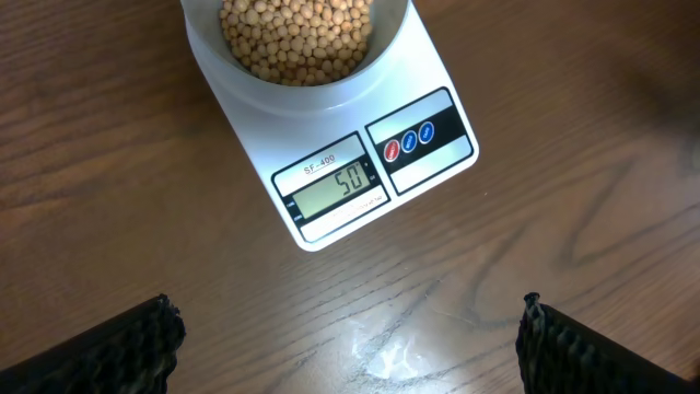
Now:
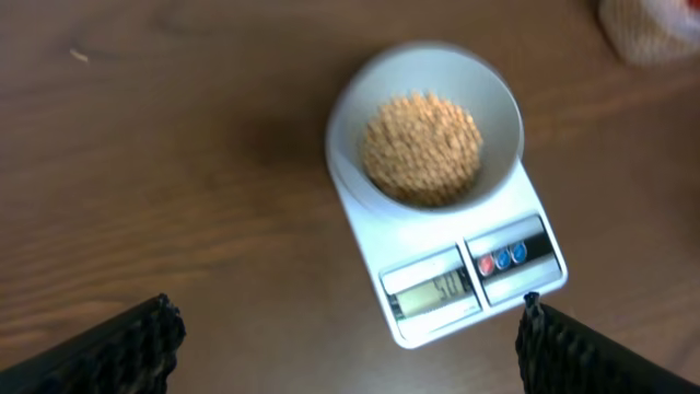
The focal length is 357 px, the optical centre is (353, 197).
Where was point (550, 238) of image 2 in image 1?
[459, 112]
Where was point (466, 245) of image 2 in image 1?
[367, 131]
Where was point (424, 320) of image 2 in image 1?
[328, 219]
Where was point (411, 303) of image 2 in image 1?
[311, 203]
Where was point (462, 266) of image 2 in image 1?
[364, 155]
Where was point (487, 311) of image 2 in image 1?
[395, 200]
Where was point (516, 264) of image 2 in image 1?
[424, 145]
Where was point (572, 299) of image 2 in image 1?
[485, 176]
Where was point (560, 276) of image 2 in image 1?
[471, 152]
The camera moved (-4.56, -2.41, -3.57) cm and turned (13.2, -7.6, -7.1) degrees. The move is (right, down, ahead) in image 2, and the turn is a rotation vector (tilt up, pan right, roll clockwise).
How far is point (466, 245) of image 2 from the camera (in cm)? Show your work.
Same point in image 1: (367, 131)
Lens distortion: small
With the camera's turn undone = (367, 131) rotated by (-13.2, 7.6, 7.1) degrees = (417, 219)
Parallax in x = 417 - 466 = -49 px
Pixels from centre = 417 - 353 = 64 px
Depth = (focal length × move right - pixels from centre × move ahead) / parallax = (357 × (-4.56) - 64 × (-3.57)) / (-49) = (-1627.92 - (-228.48)) / (-49) = -1399.44 / (-49) = 28.6 cm
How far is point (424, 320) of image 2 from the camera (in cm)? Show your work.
Same point in image 1: (328, 219)
Lens distortion: small
With the camera's turn undone = (328, 219) rotated by (-13.2, 7.6, 7.1) degrees = (368, 304)
Parallax in x = 368 - 424 = -56 px
Pixels from centre = 368 - 353 = 15 px
Depth = (focal length × move right - pixels from centre × move ahead) / parallax = (357 × (-4.56) - 15 × (-3.57)) / (-56) = (-1627.92 - (-53.55)) / (-56) = -1574.37 / (-56) = 28.1 cm
